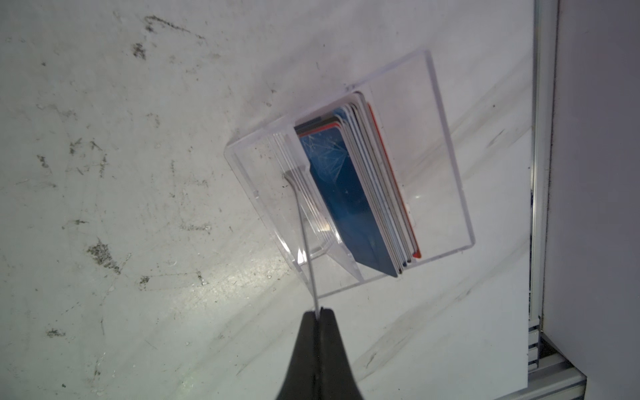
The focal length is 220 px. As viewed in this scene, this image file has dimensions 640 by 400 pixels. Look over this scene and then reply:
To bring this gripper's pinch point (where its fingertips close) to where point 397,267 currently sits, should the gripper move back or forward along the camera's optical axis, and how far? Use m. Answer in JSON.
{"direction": "forward", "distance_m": 0.024}

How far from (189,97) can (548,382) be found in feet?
1.649

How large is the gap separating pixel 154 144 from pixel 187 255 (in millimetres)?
82

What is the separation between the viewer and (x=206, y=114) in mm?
150

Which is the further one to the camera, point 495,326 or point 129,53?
point 495,326

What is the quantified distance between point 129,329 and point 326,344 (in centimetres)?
21.3

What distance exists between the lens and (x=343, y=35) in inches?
5.74

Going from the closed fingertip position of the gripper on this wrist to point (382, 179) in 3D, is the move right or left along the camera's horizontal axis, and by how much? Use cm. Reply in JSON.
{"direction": "right", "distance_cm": 3.1}

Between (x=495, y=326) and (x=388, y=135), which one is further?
(x=495, y=326)

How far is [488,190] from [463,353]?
17.8 centimetres

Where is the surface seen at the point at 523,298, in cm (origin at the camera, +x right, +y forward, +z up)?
(21.8, 23.5, -10.1)

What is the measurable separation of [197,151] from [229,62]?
59mm

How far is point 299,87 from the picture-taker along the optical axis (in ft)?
0.499

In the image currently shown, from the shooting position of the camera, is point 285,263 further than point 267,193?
Yes

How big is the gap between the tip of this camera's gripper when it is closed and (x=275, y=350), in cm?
15.8

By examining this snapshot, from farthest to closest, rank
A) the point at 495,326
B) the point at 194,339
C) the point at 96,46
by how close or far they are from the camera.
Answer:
the point at 495,326
the point at 194,339
the point at 96,46

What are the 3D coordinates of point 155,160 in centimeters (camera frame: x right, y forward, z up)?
(-11.1, 15.5, 2.3)

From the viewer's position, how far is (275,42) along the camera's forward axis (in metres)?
0.143

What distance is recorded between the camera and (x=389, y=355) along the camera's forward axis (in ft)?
0.781

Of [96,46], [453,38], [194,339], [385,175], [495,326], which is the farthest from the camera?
[495,326]

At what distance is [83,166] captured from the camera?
0.152m

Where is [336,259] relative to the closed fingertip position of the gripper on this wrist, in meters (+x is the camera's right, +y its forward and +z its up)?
(0.017, 0.099, -0.001)

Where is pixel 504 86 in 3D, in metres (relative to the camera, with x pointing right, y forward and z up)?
(0.141, 0.167, 0.076)

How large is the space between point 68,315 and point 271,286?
6.48 inches

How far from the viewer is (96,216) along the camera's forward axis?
0.162m

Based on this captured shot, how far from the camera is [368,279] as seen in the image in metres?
0.205

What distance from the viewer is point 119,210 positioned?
16.3 cm
